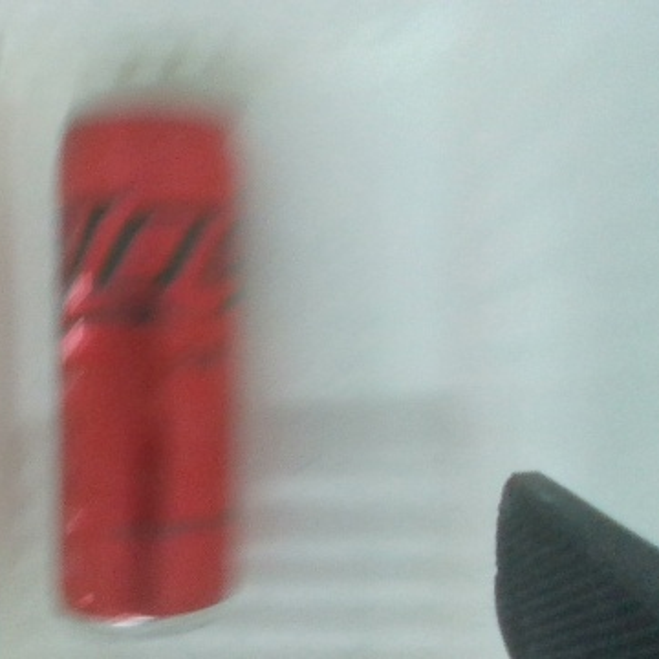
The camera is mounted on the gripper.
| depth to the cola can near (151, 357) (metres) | 0.218 |
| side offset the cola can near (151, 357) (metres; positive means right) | -0.022 |
